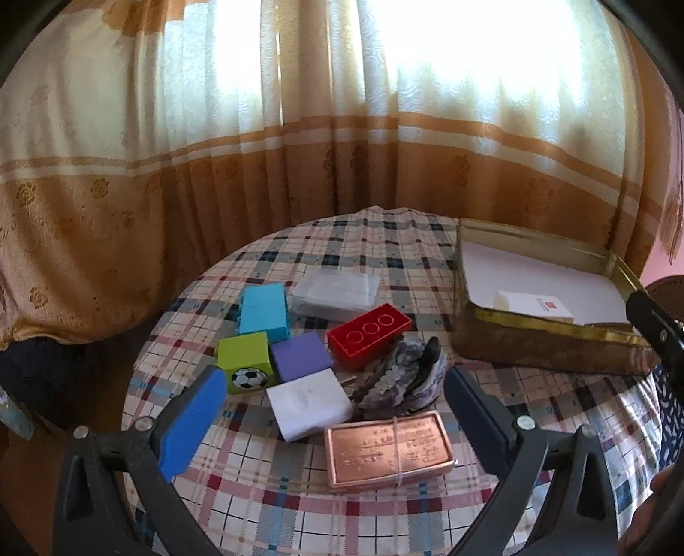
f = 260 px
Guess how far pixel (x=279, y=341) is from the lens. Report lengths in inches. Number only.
7.7

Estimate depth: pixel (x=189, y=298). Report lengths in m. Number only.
0.258

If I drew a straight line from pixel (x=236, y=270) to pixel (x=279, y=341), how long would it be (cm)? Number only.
14.9

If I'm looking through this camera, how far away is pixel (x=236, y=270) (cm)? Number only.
30.6

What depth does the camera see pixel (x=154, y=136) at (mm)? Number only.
782

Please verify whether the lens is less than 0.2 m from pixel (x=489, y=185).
nope

